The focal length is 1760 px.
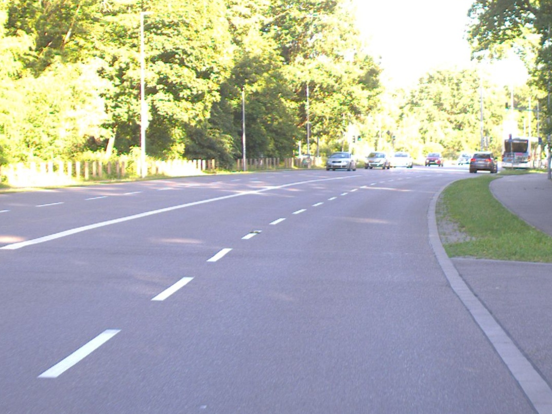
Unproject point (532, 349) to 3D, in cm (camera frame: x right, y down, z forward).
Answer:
(197, 109, 1356)

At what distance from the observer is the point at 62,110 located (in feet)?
257

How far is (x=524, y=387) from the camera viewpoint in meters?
11.5

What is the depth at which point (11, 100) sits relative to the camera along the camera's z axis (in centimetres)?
6994

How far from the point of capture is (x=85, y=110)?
78.5 m

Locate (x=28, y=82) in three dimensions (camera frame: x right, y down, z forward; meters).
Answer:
(-9.91, -4.95, 70.48)

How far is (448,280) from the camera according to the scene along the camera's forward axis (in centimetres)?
2044

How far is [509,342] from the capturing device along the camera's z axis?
1405 centimetres

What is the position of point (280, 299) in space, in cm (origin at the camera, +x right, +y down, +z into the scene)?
(5, 92, 1766)

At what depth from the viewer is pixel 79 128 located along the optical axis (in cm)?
7802

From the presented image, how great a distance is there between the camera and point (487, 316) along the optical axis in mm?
16213

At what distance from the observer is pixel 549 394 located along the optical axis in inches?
437
